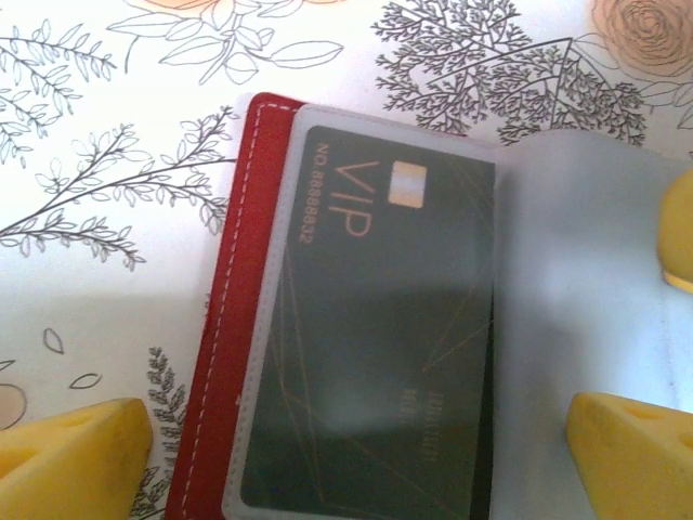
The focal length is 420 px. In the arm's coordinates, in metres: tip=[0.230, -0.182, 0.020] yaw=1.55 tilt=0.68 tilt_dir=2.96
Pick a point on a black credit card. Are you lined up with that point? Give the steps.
Black credit card: pixel (379, 325)
Going straight down, the gripper lands at: (358, 415)
Offset right in the picture ≈ 0.006 m
Offset up in the picture ≈ 0.019 m
Picture right, in the arm's axes = (cos(yaw), sin(yaw)) = (cos(1.55), sin(1.55)) = (0.021, 1.000)
Picture up, in the arm's axes = (-sin(yaw), cos(yaw)) = (-1.000, 0.021)
Move = offset right × picture right + offset up × picture up = 0.006 × (0.021, 1.000) + 0.019 × (-1.000, 0.021) = (-0.019, 0.006) m
Goal = tip + move = (0.230, -0.182) + (-0.019, 0.006) = (0.211, -0.176) m
Length of the move = √((-0.019)² + 0.006²) = 0.01992 m
Lined up (within 0.02 m)? 0.01992 < 0.02, so yes
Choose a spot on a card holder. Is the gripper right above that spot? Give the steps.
Card holder: pixel (222, 325)
Going straight down, the gripper lands at: (358, 415)
Offset right in the picture ≈ -0.031 m
Offset up in the picture ≈ 0.019 m
Picture right, in the arm's axes = (cos(yaw), sin(yaw)) = (cos(1.55), sin(1.55)) = (0.021, 1.000)
Picture up, in the arm's axes = (-sin(yaw), cos(yaw)) = (-1.000, 0.021)
Move = offset right × picture right + offset up × picture up = -0.031 × (0.021, 1.000) + 0.019 × (-1.000, 0.021) = (-0.020, -0.031) m
Goal = tip + move = (0.230, -0.182) + (-0.020, -0.031) = (0.210, -0.213) m
Length of the move = √((-0.020)² + (-0.031)²) = 0.037 m
Lined up (within 0.02 m)? 0.037 ≥ 0.02, so no
